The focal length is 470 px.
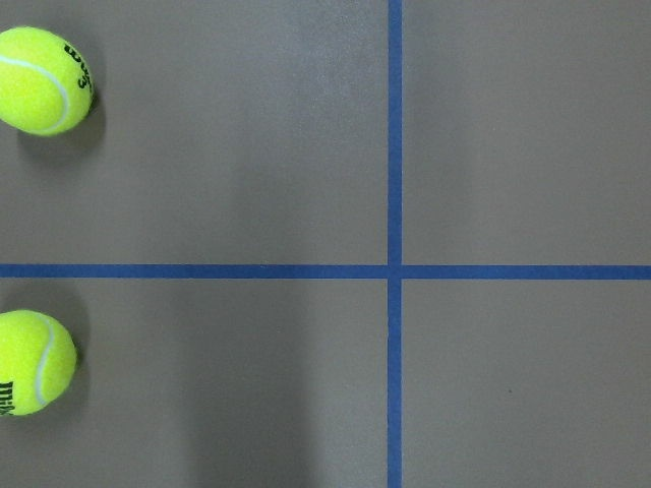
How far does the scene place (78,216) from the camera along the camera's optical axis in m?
0.350

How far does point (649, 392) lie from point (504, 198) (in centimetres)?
17.2

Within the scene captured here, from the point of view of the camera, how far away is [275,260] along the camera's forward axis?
34.5cm

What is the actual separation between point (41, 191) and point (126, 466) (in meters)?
0.214

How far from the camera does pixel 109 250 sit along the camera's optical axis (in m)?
0.349

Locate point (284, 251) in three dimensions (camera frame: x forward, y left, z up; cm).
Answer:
(34.5, 3.0, -0.7)

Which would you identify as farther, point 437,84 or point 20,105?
point 437,84

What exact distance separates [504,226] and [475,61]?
0.123m

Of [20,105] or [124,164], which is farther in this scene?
[124,164]

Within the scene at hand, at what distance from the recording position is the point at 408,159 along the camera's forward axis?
0.344 m

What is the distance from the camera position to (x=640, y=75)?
0.340 meters

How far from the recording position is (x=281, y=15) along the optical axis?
1.151 feet

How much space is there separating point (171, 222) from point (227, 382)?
0.125 metres

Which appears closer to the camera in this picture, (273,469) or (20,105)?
(20,105)

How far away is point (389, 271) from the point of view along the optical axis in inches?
13.47

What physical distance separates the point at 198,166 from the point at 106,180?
7.0 cm

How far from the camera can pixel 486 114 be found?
34.3 centimetres

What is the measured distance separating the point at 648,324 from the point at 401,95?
0.242 meters

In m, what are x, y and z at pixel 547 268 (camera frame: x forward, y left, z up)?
(0.338, -0.160, -0.019)

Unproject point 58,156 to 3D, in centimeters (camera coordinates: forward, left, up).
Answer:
(35.2, 20.1, 6.5)

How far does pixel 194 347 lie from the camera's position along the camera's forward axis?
345 millimetres
